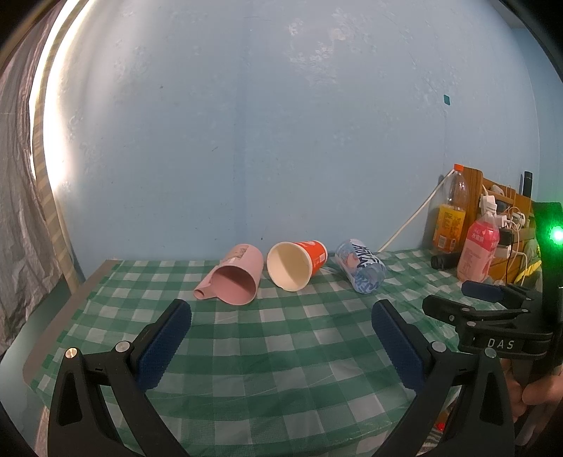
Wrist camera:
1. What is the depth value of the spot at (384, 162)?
Relative to the camera, the spot at (384, 162) sits at a depth of 45.9 cm.
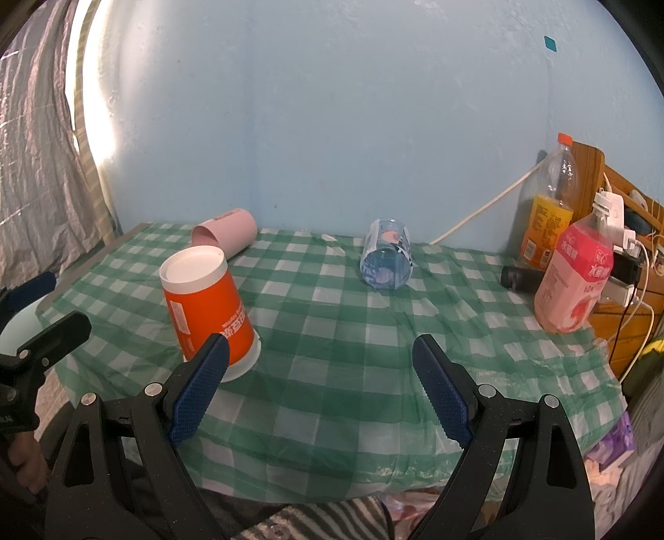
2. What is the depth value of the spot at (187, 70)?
Relative to the camera, the spot at (187, 70) sits at a depth of 35.8 cm.
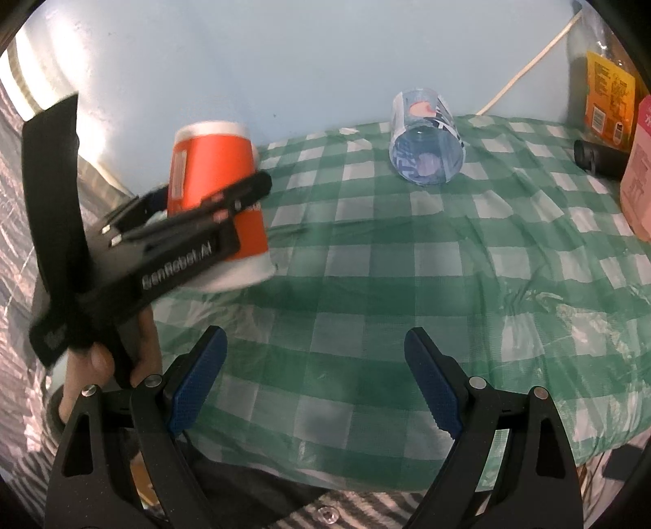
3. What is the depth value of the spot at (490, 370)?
Relative to the camera, the spot at (490, 370) sits at a depth of 11.5 cm.
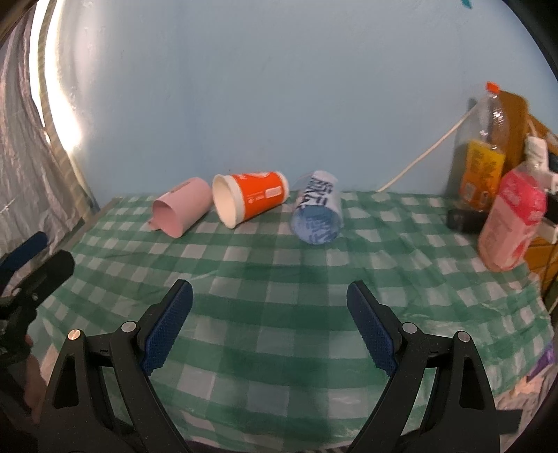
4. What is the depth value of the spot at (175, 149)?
Relative to the camera, the spot at (175, 149) sits at a depth of 42.8 cm.
